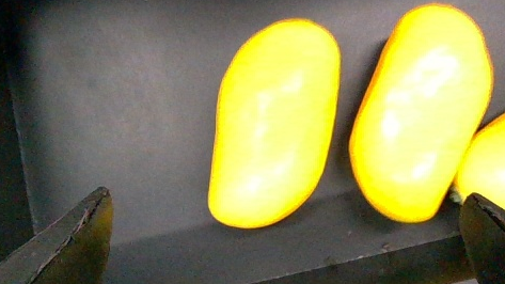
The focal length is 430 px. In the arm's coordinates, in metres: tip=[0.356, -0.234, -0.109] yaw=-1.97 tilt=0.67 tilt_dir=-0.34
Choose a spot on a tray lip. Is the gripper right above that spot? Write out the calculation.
Tray lip: pixel (337, 271)
Where the gripper would land: (276, 191)
Offset right in the image ≈ 0.030 m
Offset up in the image ≈ -0.037 m
Image right, in the arm's axes = (cos(yaw), sin(yaw)) = (cos(-1.97), sin(-1.97)) = (-0.389, -0.921)
Image up, in the arm's axes = (-sin(yaw), cos(yaw)) = (0.921, -0.389)
Move = offset right * image right + offset up * image up = 0.030 * (-0.389, -0.921) + (-0.037) * (0.921, -0.389) = (-0.046, -0.013) m
Goal = tip + move = (0.356, -0.234) + (-0.046, -0.013) = (0.310, -0.247) m
Length of the move = sqrt((-0.046)^2 + (-0.013)^2) = 0.048 m
Lined up (within 0.02 m)? 0.048 >= 0.02, so no
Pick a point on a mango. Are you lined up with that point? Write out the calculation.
Mango: pixel (277, 122)
Where the gripper would land: (276, 191)
Offset right in the image ≈ 0.001 m
Offset up in the image ≈ 0.030 m
Image right, in the arm's axes = (cos(yaw), sin(yaw)) = (cos(-1.97), sin(-1.97)) = (-0.389, -0.921)
Image up, in the arm's axes = (-sin(yaw), cos(yaw)) = (0.921, -0.389)
Move = offset right * image right + offset up * image up = 0.001 * (-0.389, -0.921) + 0.030 * (0.921, -0.389) = (0.027, -0.013) m
Goal = tip + move = (0.356, -0.234) + (0.027, -0.013) = (0.383, -0.247) m
Length of the move = sqrt(0.027^2 + (-0.013)^2) = 0.030 m
Lined up (within 0.02 m)? 0.030 >= 0.02, so no
